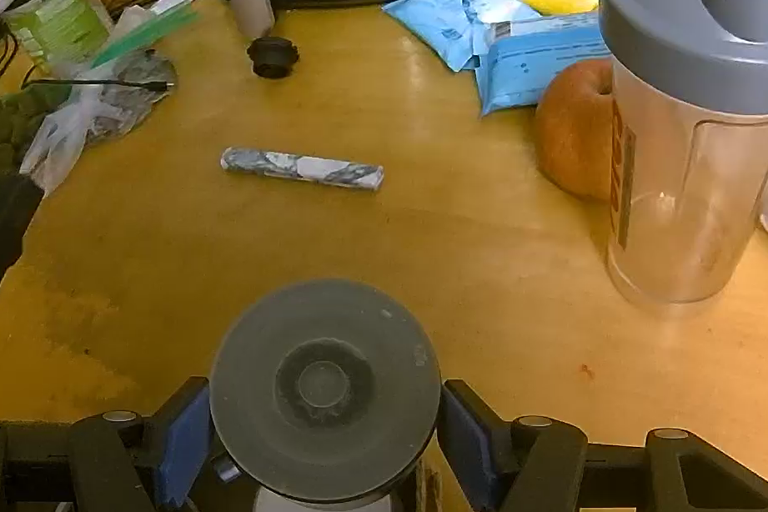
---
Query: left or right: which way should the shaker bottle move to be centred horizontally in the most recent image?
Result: Left.
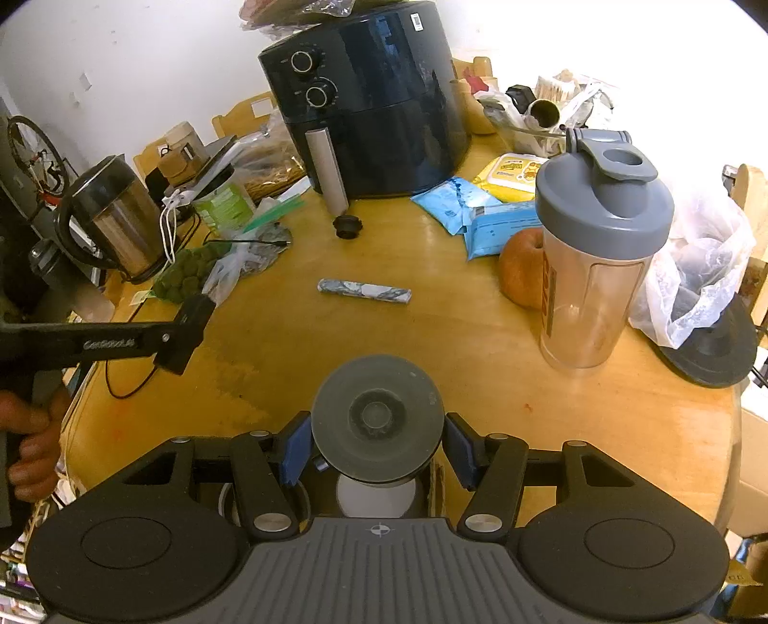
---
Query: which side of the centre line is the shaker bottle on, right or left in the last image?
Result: Right.
